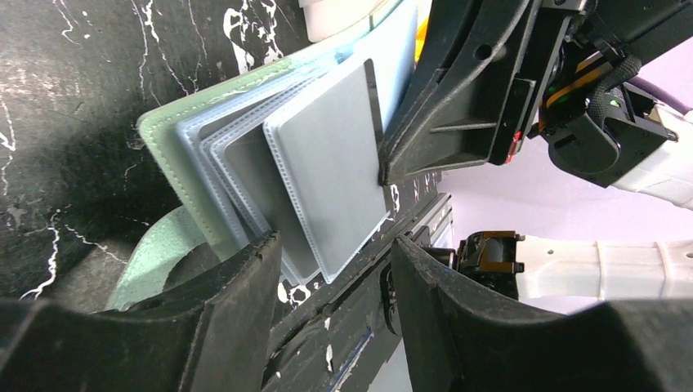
Operator: the depth at pixel <377, 55>? No need to be exact.
Robot: 151 mm
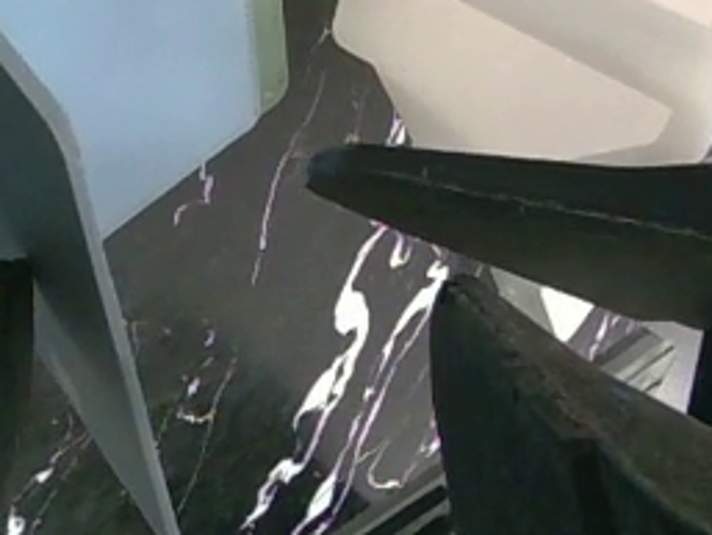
Operator: the depth at pixel <369, 414>? No need to be exact.
Robot: 382 mm
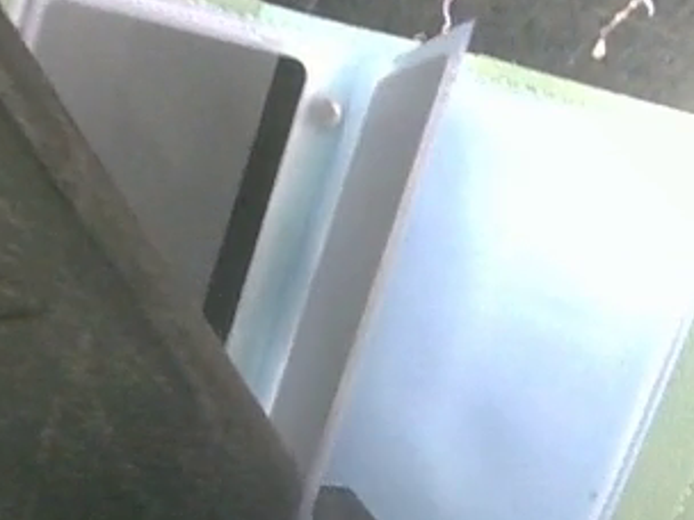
Operator: the depth at pixel <373, 30>? No need to be exact.
Robot: 181 mm
